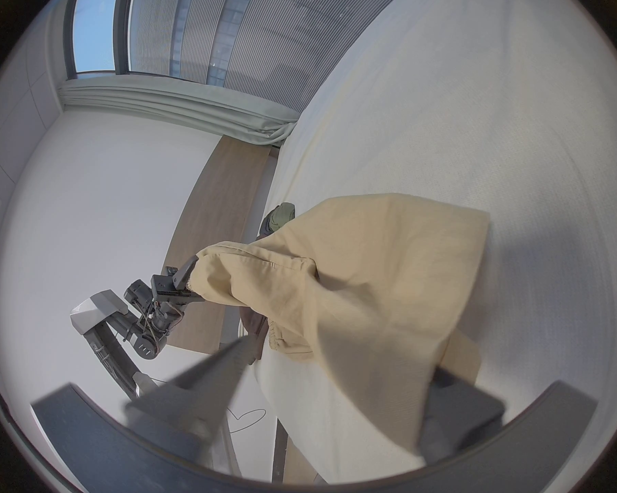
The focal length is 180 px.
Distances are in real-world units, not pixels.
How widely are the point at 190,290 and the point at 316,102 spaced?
917mm

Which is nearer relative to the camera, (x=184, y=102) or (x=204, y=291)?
(x=204, y=291)

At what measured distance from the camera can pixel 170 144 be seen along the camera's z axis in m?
0.978

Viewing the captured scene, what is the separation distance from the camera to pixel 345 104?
1.232 feet

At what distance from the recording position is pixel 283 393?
0.285 metres

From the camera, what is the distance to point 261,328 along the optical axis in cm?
46.4

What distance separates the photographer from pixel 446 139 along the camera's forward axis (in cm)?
12.7

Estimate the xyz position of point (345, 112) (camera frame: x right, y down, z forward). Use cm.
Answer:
(8.8, -32.3, 35.8)

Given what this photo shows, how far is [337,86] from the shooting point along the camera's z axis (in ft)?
1.579

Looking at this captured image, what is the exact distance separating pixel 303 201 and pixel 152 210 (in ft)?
3.335

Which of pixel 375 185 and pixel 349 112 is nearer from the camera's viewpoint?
pixel 375 185

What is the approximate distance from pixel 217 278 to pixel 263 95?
1.356m

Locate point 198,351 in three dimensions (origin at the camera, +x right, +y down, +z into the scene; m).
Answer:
(-0.582, 0.548, 0.759)

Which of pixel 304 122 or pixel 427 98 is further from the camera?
pixel 304 122

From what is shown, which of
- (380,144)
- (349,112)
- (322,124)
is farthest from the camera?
(322,124)

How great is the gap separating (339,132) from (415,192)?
29.2 cm

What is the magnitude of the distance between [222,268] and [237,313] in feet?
2.518

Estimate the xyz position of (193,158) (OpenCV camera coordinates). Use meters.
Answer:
(-0.801, -0.609, 1.027)

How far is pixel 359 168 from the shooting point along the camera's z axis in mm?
258

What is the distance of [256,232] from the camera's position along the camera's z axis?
1059mm

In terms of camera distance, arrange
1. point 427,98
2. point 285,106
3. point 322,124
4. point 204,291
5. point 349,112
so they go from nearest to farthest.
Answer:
point 427,98, point 204,291, point 349,112, point 322,124, point 285,106

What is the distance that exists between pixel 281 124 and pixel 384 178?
3.994ft

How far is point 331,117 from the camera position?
443 millimetres
